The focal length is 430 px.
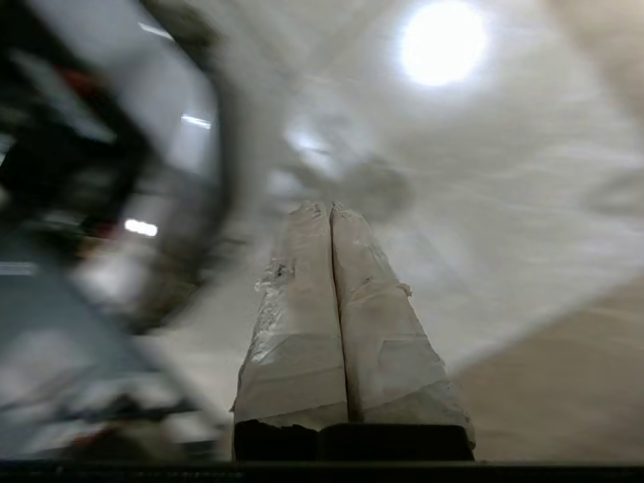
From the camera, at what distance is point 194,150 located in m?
0.50

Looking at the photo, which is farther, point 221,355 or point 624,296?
point 221,355

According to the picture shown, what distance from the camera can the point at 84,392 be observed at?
13.94 inches

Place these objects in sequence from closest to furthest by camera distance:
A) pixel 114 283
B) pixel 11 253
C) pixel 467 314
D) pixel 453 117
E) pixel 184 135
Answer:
pixel 11 253 < pixel 184 135 < pixel 114 283 < pixel 453 117 < pixel 467 314

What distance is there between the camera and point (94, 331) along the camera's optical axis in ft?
1.16

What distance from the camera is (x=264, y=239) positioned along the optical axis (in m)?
0.80

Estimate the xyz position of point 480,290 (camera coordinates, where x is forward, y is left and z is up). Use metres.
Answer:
(0.760, -0.269, -0.083)

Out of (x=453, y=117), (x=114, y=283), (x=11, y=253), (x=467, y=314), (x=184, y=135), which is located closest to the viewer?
(x=11, y=253)

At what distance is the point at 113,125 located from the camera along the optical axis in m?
0.51

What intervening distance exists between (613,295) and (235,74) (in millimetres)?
694

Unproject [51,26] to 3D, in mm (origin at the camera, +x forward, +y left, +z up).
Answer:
(476, 312, 249)

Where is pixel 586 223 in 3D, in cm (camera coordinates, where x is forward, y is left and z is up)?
(69.6, -40.7, 2.8)

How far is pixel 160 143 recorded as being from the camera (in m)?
0.50

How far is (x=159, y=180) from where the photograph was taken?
0.52m

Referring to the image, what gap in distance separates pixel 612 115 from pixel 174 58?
0.60m

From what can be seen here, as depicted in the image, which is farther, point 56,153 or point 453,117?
point 453,117

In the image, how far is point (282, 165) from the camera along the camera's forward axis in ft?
2.44

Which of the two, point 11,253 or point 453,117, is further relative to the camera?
point 453,117

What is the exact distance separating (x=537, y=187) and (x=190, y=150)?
0.52m

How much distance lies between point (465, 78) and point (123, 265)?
559mm

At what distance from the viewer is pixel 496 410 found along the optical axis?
0.69m

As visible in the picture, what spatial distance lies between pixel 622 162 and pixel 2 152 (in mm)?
879

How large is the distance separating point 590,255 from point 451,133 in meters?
0.29
